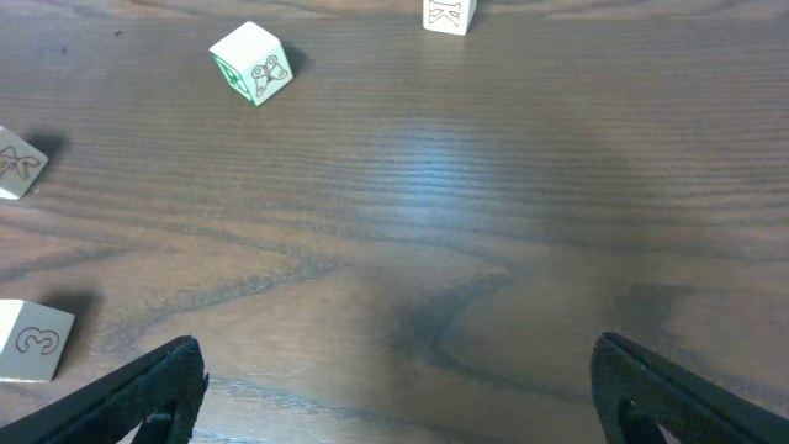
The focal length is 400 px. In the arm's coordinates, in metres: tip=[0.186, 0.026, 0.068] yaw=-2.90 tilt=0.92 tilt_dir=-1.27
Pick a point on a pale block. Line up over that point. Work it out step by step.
Pale block: pixel (22, 160)
Where the gripper would land: (405, 395)
Gap right in the image ~ -0.220 m
Gap up in the image ~ 0.123 m
Image right, in the arm's axes = (cos(yaw), sin(yaw)) = (cos(-2.90), sin(-2.90)) = (-0.971, -0.239)
Image up, in the arm's axes = (-sin(yaw), cos(yaw)) = (0.239, -0.971)
Move = gap right * image right + gap up * image up = -0.220 * (-0.971, -0.239) + 0.123 * (0.239, -0.971) = (0.243, -0.067) m
New position = tip + move = (0.186, 0.026) + (0.243, -0.067) = (0.429, -0.041) m
Distance to move = sqrt(0.243**2 + (-0.067)**2) = 0.252 m
Lined up already (within 0.02 m)? 0.252 >= 0.02, so no
